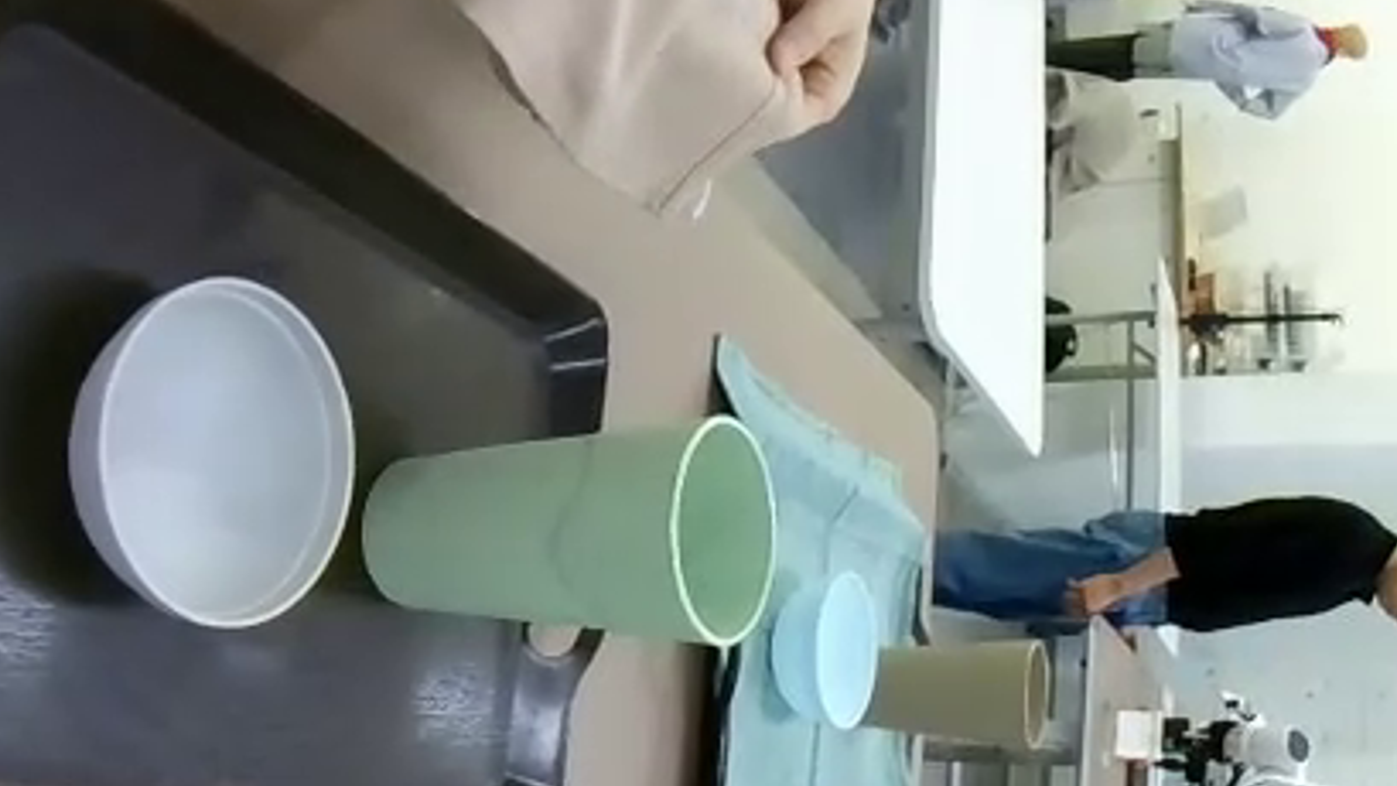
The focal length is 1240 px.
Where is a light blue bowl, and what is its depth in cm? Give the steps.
Pixel: (828, 644)
Edge pixels: (826, 579), (826, 722)
Size in the image = 722 − 579 = 143 px
True size ≈ 11.2 cm
Depth = focal length × true size / size in the image = 1240 × 11.2 / 143 = 97.1 cm
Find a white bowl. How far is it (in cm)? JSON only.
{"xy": [213, 425], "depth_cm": 43.3}
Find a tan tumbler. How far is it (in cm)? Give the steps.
Pixel: (971, 695)
Edge pixels: (954, 740), (967, 645)
Size in the image = √((967 − 954)² + (740 − 645)²) = 96 px
True size ≈ 7.9 cm
Depth = focal length × true size / size in the image = 1240 × 7.9 / 96 = 102.0 cm
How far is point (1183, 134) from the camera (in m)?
4.406
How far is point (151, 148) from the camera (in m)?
0.422
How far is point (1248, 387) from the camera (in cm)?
445.8
